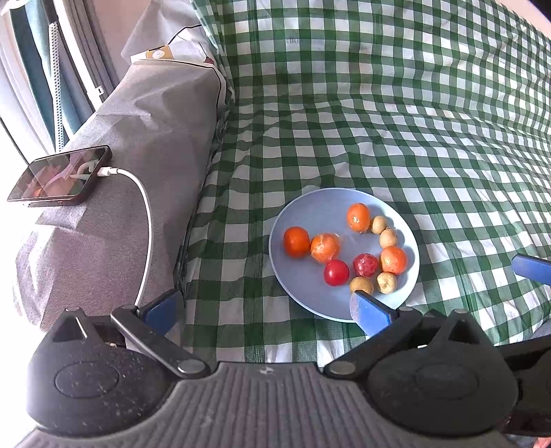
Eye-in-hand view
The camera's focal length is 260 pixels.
Point 123,42 appears at a camera distance of 62cm.
Measured in 3D, the distance from point 197,190 to point 431,229 is 36cm.
Measured point to point, point 79,317 and point 123,42 are 99cm apart.
Point 316,67 and point 422,357 sit about 63cm from each other.
